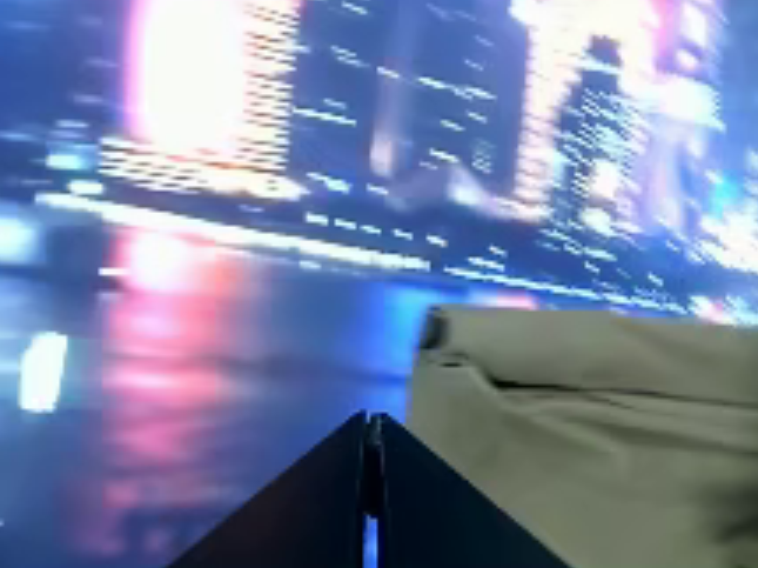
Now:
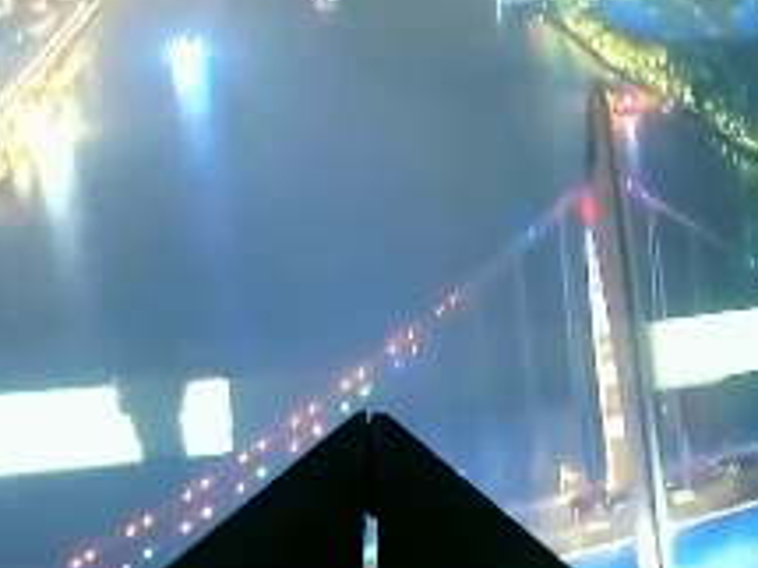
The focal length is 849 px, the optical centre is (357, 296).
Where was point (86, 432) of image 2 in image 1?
out of view
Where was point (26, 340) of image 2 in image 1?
out of view
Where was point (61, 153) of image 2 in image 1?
out of view
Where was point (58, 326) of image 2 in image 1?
out of view
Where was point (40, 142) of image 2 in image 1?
out of view
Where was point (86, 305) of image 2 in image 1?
out of view
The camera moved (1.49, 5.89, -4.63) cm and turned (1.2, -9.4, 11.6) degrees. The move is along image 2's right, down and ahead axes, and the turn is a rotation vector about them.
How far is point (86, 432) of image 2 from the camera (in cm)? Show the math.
Same point in image 1: out of view, so can't triangulate
Depth by eye ≈ 44.3 cm
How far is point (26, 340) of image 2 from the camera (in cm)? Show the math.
Same point in image 1: out of view, so can't triangulate
Depth by eye ≈ 43.3 cm
